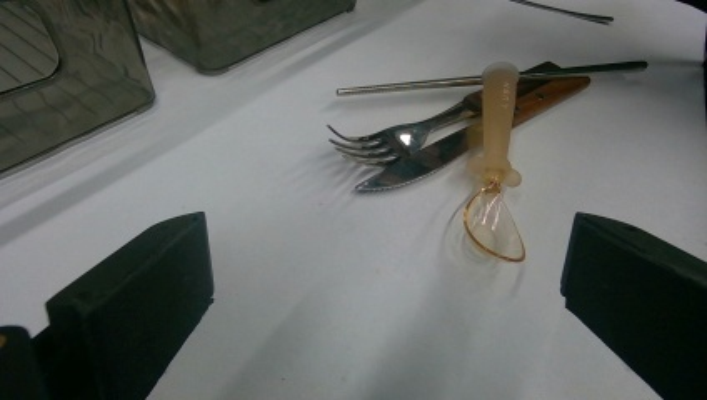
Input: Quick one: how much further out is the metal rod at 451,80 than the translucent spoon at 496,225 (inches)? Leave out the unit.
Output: 2.6
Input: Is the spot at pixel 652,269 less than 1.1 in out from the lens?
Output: nope
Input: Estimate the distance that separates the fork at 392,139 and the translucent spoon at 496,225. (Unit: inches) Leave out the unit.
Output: 2.7
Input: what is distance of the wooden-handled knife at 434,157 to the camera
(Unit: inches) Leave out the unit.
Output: 7.3
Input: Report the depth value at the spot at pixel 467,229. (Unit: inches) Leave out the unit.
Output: 6.0
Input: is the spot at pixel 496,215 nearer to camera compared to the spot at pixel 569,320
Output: nope
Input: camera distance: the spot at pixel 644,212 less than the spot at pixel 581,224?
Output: nope
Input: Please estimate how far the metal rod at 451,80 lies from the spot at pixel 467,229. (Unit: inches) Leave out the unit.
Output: 4.8
